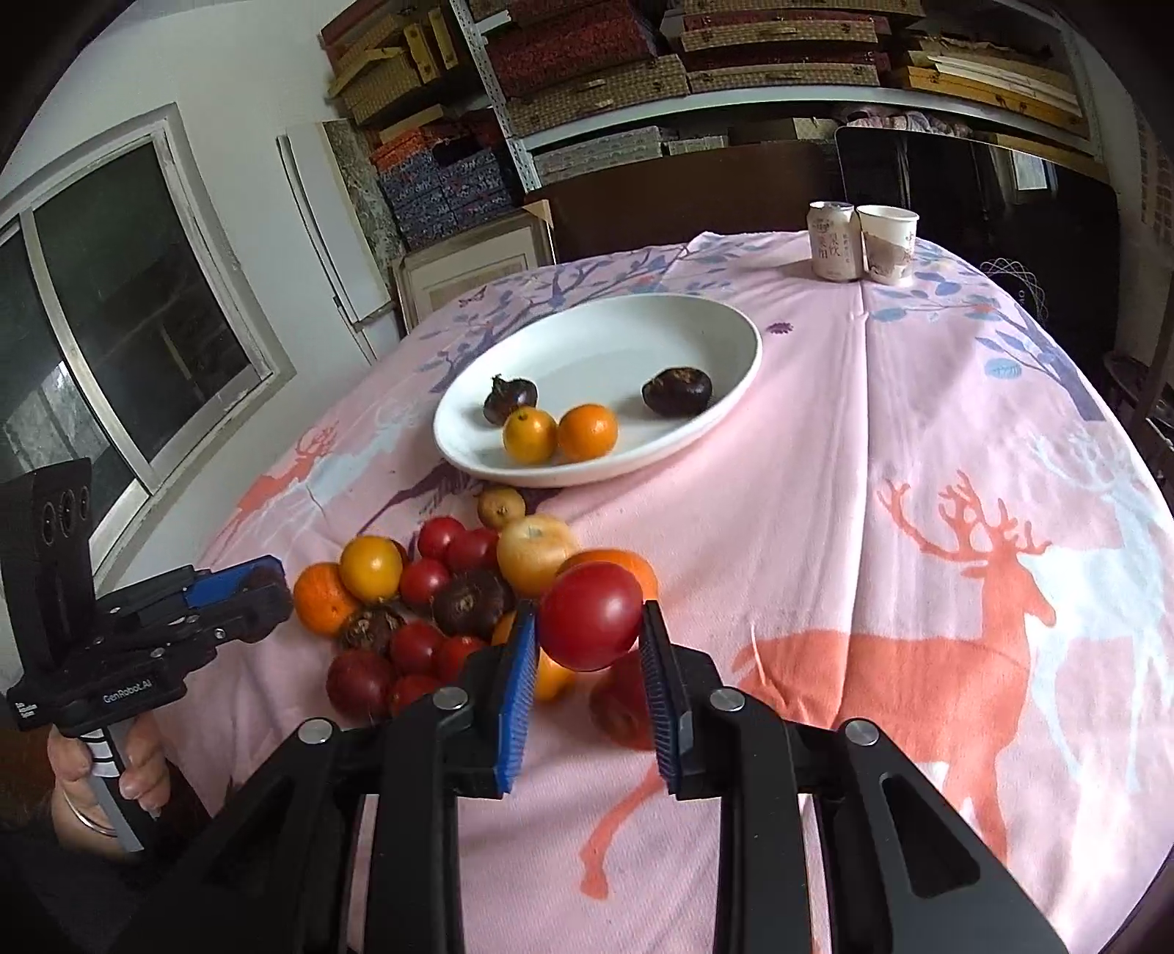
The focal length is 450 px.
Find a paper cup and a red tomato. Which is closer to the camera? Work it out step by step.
Paper cup: at (888, 243), depth ≈ 34.8 cm
Red tomato: at (591, 615), depth ≈ 10.9 cm
Comparison: 10.9 < 34.8
Answer: red tomato
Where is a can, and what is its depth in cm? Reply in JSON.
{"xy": [833, 241], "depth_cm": 38.9}
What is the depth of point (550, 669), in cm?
17.2
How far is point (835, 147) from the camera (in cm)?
76.7
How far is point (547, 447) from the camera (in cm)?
28.8
